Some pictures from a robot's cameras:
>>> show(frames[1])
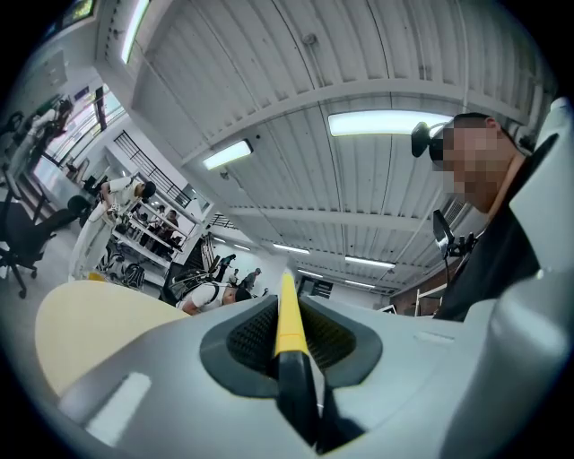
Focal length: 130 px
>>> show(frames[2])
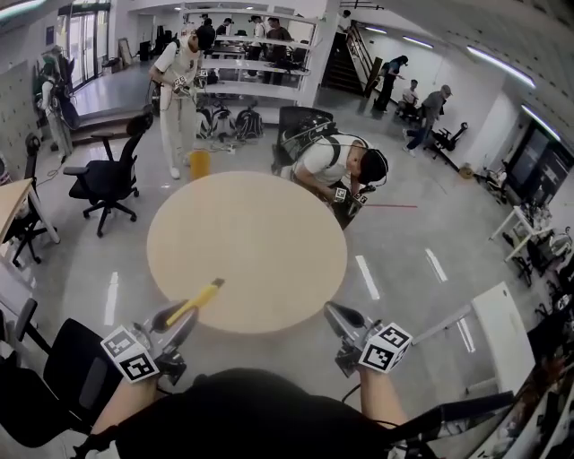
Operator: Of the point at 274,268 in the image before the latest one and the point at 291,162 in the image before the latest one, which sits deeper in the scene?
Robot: point at 274,268 in the image before the latest one
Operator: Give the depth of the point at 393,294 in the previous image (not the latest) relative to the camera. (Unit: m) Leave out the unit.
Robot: 4.7
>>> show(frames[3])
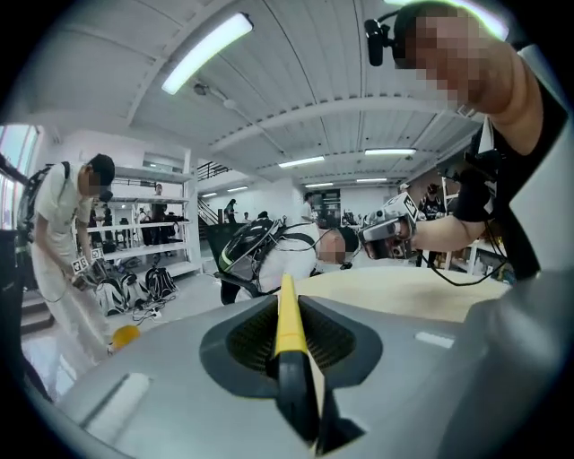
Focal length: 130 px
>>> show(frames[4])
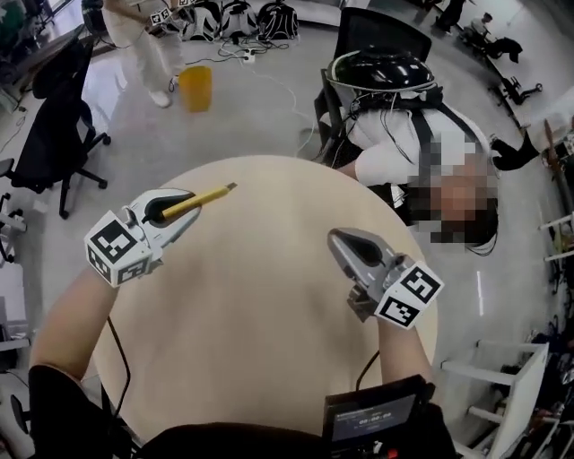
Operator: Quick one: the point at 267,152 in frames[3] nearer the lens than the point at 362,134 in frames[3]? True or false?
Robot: false
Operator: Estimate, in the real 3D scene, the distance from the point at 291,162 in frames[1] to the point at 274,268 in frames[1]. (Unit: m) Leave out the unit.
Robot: 4.7
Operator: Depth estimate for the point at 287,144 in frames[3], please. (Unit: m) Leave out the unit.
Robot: 3.1
